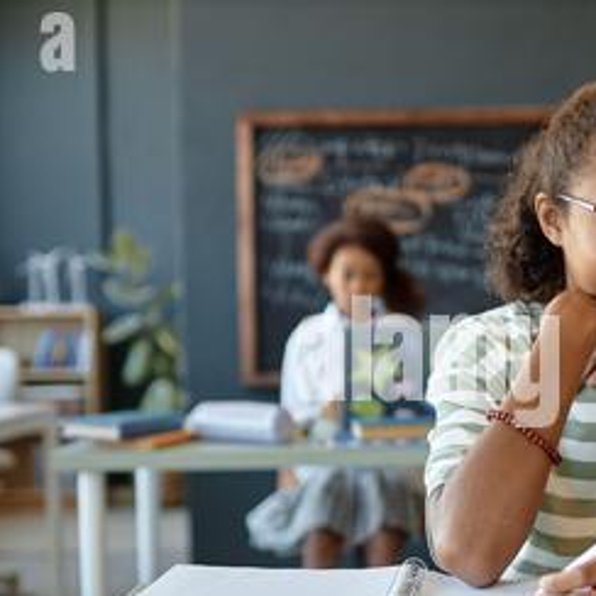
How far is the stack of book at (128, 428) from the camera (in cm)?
226.4
